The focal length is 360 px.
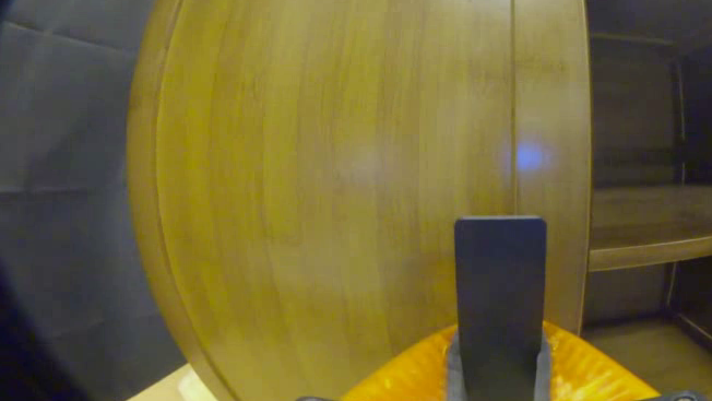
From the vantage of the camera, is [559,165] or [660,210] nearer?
[559,165]

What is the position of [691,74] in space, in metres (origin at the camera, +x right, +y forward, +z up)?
(0.473, 0.296, 0.200)

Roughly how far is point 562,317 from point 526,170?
85 mm

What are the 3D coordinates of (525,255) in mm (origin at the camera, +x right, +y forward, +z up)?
(58, 111, -23)

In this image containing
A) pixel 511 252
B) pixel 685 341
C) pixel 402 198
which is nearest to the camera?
pixel 511 252

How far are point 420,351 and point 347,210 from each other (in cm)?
7.9

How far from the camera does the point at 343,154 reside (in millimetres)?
164

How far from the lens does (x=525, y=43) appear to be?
127 millimetres

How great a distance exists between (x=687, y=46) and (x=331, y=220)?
0.558 meters

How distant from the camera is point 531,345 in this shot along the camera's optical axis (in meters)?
0.111

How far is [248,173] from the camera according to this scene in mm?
184

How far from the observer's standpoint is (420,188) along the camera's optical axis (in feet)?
0.510

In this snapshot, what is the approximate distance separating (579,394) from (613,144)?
0.478 m

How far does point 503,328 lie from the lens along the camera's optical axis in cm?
11.5

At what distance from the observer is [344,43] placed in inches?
6.16

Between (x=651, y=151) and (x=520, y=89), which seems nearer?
(x=520, y=89)

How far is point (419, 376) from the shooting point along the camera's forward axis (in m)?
0.111

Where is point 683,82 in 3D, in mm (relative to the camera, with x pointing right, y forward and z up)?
(480, 322, 195)

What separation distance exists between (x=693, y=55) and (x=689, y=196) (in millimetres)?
275

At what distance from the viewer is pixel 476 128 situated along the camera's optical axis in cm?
14.3

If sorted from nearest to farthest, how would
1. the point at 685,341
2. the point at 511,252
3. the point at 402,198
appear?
the point at 511,252, the point at 402,198, the point at 685,341

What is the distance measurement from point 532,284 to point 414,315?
0.238 ft

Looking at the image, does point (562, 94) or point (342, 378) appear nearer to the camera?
point (562, 94)
